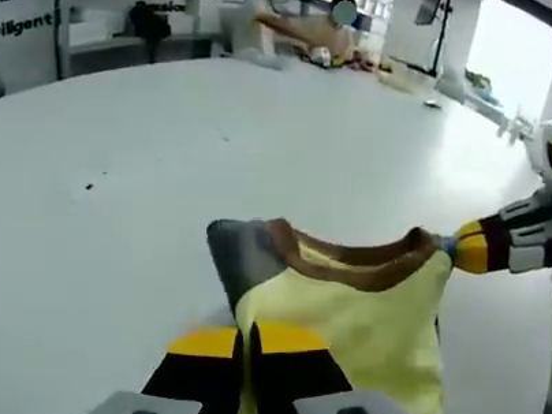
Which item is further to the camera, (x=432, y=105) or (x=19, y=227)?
(x=432, y=105)

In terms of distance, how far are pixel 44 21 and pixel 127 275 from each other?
2.416 meters

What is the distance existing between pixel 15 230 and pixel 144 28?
1984 millimetres

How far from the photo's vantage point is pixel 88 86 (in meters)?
0.586

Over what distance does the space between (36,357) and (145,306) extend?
108 mm

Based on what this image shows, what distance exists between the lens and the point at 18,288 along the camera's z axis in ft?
0.582

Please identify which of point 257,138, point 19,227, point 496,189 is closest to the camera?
point 19,227

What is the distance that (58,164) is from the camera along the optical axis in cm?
32.3

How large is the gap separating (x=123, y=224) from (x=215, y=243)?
16.4 centimetres

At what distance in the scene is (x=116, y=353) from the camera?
0.173 meters

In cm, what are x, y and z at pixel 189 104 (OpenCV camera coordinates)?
(-17.6, -21.1, 55.2)

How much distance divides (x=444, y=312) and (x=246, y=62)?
1.020 m

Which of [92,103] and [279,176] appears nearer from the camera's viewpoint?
[279,176]

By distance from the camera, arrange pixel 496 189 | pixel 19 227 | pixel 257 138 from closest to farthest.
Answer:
1. pixel 19 227
2. pixel 257 138
3. pixel 496 189

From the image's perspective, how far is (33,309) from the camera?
171mm

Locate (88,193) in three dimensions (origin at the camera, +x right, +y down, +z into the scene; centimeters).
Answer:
(-22.3, -1.4, 29.5)

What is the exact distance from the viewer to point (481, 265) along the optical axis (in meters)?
0.181

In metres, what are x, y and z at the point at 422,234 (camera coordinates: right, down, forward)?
(0.120, 0.023, 0.214)

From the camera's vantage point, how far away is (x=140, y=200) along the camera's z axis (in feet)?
1.003

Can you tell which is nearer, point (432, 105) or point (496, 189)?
point (496, 189)

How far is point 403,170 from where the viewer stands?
19.53 inches

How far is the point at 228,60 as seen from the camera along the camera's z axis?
0.975m

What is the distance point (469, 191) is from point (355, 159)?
10.29 inches
